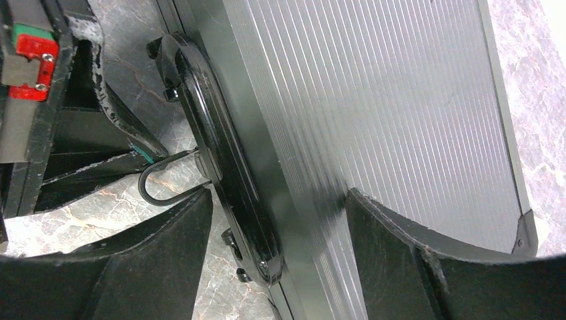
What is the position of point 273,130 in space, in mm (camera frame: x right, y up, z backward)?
(-4, 14, -133)

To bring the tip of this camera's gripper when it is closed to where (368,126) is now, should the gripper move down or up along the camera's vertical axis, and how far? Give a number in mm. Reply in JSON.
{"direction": "up", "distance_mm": 36}

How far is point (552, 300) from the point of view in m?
0.040

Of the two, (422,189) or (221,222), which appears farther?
(221,222)

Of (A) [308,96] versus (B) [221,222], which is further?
(B) [221,222]

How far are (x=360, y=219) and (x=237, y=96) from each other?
0.076m

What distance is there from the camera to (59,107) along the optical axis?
8.9cm

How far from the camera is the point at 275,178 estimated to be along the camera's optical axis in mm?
136

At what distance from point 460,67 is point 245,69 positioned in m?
0.150

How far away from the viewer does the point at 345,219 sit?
0.503ft

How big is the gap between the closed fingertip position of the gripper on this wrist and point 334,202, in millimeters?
29

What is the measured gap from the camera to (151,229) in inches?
3.54

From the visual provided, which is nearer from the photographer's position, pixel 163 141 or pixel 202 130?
pixel 202 130

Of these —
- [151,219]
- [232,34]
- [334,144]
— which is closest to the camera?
[151,219]

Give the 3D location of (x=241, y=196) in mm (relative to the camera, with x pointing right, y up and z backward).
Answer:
(-18, -16, -131)

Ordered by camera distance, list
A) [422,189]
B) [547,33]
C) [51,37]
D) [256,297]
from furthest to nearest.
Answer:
1. [547,33]
2. [256,297]
3. [422,189]
4. [51,37]

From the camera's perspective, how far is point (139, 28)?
0.647ft

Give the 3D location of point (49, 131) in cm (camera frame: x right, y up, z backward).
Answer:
(-7.3, 0.9, -9.0)

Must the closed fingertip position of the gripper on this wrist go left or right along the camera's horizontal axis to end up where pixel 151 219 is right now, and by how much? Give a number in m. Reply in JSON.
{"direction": "left", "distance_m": 0.043}

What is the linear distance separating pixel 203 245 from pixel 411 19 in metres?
0.172

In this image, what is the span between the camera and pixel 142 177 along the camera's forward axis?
7.30 inches

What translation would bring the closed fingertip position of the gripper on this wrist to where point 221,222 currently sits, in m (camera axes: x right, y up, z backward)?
(-0.045, -0.031, -0.074)

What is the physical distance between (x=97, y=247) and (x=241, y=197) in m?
0.064

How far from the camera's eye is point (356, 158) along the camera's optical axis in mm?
156

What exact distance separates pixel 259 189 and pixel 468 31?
178mm

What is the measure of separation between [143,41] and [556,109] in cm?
56.0

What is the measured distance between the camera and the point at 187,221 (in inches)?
4.28
